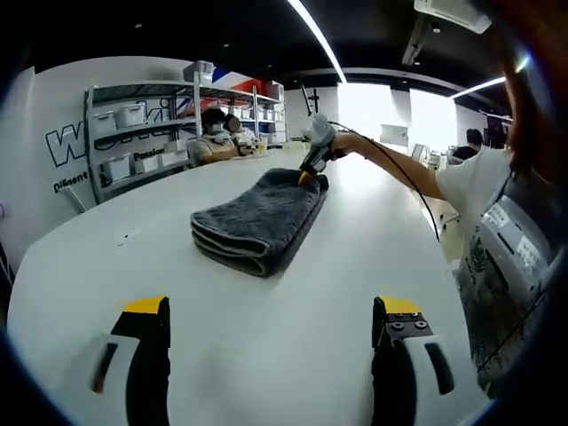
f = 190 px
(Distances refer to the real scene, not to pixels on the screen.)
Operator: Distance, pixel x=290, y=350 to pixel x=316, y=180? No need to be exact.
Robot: Just about 412 mm.
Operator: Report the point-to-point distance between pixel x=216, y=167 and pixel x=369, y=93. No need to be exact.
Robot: Somewhere around 5024 mm.
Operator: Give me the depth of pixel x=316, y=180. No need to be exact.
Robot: The depth is 478 mm.
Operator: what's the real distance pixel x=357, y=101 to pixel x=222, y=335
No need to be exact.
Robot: approx 5612 mm
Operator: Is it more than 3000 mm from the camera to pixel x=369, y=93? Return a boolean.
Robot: True
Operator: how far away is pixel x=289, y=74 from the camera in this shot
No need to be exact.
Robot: It's roughly 4199 mm from the lens.
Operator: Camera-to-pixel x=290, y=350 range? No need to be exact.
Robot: About 132 mm.
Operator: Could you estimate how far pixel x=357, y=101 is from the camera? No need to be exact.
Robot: I'd say 4193 mm.
